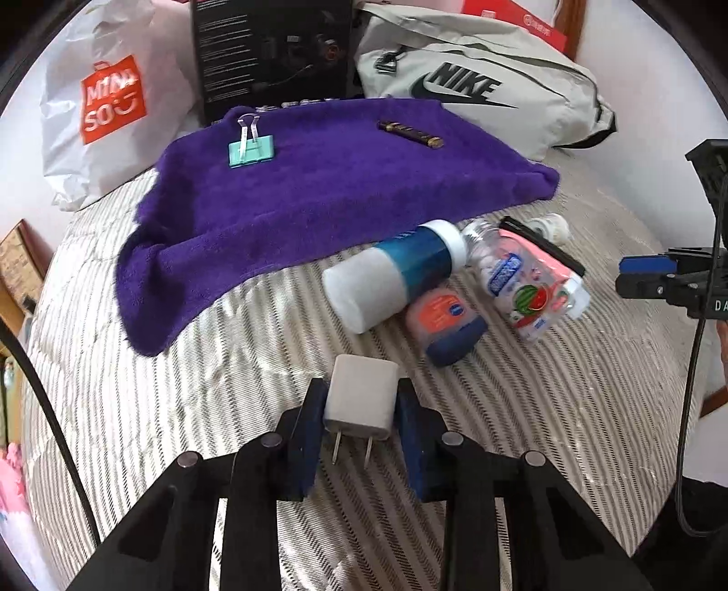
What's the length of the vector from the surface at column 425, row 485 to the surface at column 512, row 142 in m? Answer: 0.419 m.
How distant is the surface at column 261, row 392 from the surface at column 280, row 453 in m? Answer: 0.061 m.
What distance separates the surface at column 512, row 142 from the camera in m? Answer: 0.293 m.
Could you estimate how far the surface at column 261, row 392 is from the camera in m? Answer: 0.126 m.
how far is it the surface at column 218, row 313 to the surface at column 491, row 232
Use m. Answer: 0.172 m.
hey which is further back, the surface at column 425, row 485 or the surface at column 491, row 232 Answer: The surface at column 491, row 232.
